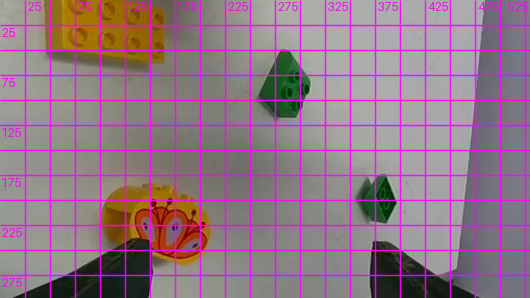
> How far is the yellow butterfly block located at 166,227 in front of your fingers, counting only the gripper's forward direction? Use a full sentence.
Along the gripper's pointing direction, the yellow butterfly block located at 166,227 lies ahead of the fingertips by 3.4 inches.
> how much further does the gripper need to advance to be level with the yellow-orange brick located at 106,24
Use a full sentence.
Moving straight along its axis, the tool tip reaches the level of the yellow-orange brick located at 106,24 after 6.0 inches.
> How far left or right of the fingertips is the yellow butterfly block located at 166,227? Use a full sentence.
The lateral move that lines the hand up with the yellow butterfly block located at 166,227 is 2.4 inches left.
